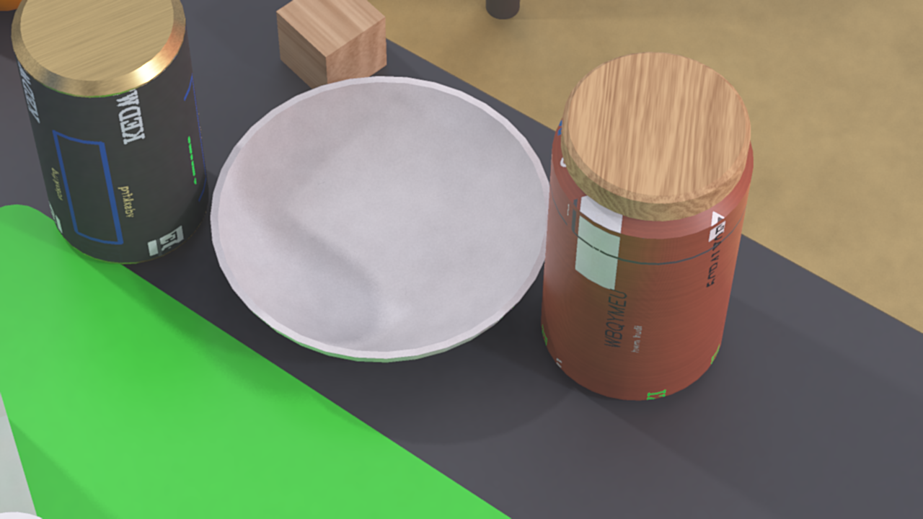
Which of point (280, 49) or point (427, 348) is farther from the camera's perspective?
point (280, 49)

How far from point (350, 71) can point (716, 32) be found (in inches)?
37.96

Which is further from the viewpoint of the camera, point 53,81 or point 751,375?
point 751,375

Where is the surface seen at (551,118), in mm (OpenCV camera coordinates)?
(71, -111, 1926)

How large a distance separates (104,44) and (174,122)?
0.150 ft

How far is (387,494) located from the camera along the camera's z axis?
0.95 meters

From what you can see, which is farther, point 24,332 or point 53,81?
point 24,332

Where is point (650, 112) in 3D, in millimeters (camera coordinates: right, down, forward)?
(68, -53, 879)

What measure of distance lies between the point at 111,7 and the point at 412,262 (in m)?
0.17

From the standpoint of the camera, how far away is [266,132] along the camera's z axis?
100.9 centimetres

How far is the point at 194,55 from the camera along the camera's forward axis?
107.1 cm

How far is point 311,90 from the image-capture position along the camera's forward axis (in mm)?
1017

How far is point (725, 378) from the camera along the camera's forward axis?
3.221ft

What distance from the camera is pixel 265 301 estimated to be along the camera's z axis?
97.8cm

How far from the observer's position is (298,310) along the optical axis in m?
0.99

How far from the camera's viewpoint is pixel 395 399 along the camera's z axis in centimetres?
97.5

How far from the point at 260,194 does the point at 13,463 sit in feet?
0.71
